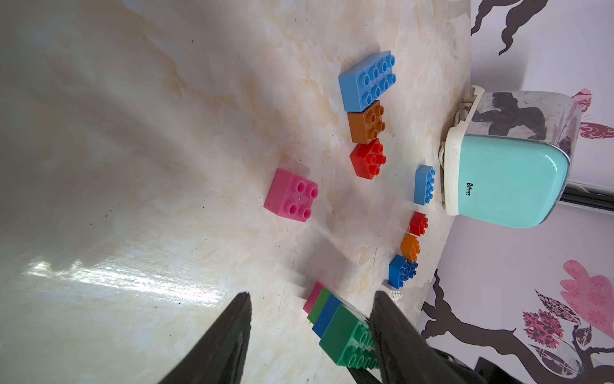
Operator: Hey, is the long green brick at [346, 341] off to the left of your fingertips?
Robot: No.
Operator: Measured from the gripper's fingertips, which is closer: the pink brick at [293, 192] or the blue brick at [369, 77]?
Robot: The pink brick.
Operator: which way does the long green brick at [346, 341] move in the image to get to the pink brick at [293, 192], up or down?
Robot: Up.
